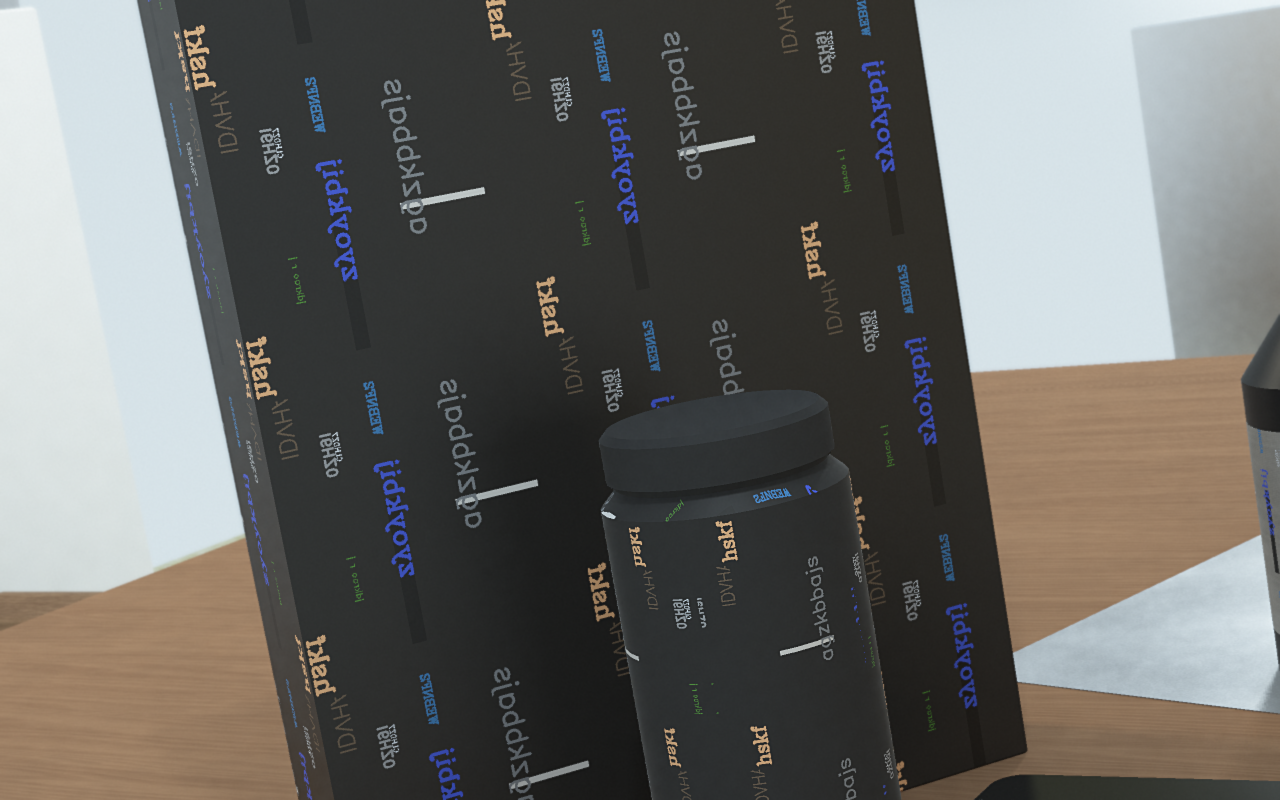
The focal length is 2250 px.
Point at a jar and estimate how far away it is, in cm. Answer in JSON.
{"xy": [745, 602], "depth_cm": 55.4}
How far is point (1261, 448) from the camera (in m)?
0.72
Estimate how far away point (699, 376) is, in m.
0.66
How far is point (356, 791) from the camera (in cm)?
62.8
